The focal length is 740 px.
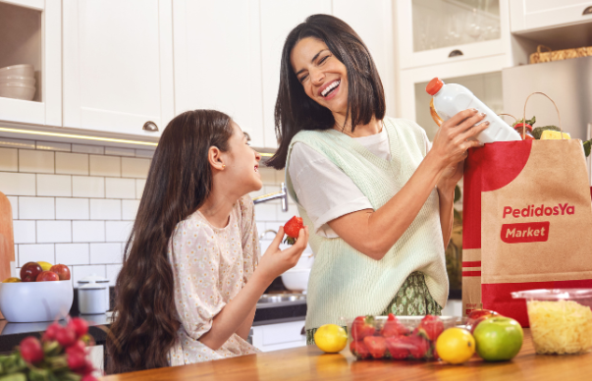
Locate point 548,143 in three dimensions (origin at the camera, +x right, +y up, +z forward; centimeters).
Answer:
(48, 9, 142)

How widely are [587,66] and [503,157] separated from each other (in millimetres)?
2132

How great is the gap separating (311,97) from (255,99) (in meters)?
1.52

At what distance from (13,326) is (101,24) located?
1.10 meters

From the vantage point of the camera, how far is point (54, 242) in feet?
9.25

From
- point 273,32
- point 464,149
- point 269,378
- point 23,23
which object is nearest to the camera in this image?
point 269,378

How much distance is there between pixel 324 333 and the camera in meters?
1.24

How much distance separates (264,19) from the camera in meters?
3.25

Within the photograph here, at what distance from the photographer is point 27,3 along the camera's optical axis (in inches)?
96.5

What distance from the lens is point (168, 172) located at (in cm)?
156

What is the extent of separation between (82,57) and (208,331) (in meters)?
1.50

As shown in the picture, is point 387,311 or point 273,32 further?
point 273,32

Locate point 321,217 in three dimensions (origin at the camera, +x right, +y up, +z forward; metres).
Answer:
(0.05, -0.06, 1.54)

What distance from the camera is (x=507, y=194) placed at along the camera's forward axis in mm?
1429

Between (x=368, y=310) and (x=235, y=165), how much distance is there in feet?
1.38

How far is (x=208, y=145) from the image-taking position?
1586 mm

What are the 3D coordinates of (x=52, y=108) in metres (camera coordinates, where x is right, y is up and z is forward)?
(-0.83, 0.28, 2.49)

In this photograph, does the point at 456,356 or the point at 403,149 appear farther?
the point at 403,149

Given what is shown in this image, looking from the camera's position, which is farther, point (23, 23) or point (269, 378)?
point (23, 23)

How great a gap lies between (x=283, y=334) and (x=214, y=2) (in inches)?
54.1

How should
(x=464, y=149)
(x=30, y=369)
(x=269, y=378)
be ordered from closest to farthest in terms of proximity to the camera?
1. (x=30, y=369)
2. (x=269, y=378)
3. (x=464, y=149)

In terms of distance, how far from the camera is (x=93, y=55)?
8.59ft

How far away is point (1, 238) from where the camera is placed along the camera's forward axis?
8.48 ft
